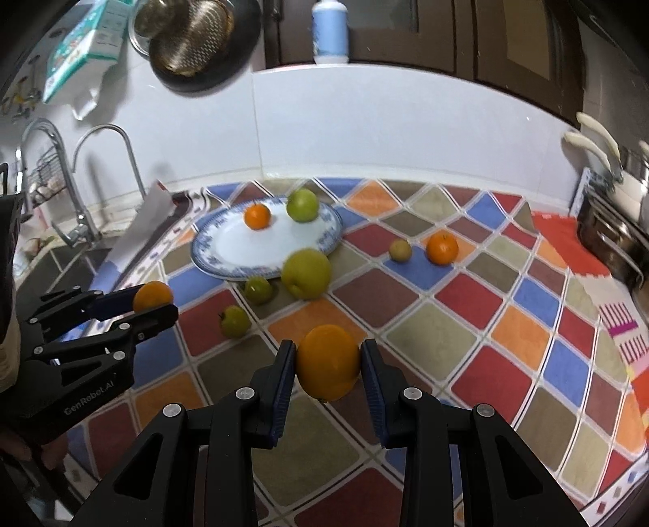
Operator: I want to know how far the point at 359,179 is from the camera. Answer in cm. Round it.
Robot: 40 cm.
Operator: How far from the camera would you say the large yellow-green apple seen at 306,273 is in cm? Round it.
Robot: Roughly 23 cm.
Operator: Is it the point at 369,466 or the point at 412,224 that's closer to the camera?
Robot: The point at 369,466 is the nearer one.
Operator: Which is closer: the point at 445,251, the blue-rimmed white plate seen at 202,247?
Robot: The point at 445,251 is the nearer one.
